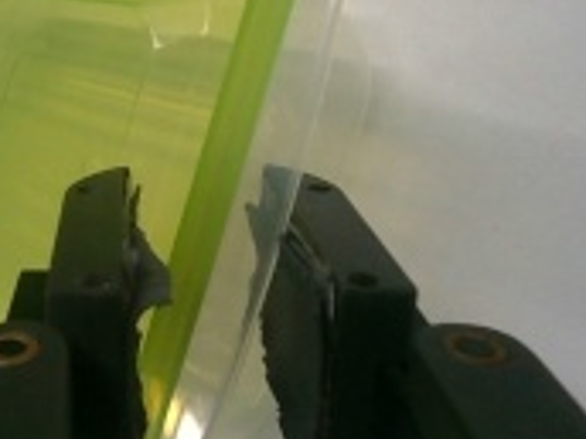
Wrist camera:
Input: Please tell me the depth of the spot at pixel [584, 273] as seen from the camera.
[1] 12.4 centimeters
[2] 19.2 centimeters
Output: 1
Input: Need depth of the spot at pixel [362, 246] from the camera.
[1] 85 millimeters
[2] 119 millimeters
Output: 1
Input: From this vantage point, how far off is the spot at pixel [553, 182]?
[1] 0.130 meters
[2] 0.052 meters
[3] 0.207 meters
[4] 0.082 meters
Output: 1
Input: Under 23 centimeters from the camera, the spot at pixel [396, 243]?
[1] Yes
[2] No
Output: 1
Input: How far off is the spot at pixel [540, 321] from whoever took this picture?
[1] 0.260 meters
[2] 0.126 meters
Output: 2
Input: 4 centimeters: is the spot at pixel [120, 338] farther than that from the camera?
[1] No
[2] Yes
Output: 2
